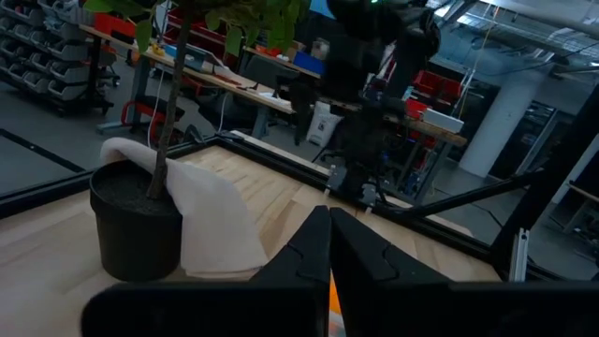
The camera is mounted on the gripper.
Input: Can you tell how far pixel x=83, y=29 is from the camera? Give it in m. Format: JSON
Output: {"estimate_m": 3.03}
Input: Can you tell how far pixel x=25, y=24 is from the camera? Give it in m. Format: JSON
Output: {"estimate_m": 3.10}
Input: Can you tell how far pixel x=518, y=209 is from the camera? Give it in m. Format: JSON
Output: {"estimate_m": 0.69}
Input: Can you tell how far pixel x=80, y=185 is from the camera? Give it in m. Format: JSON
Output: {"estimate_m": 0.45}
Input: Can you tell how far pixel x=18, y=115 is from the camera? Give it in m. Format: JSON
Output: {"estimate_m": 2.77}
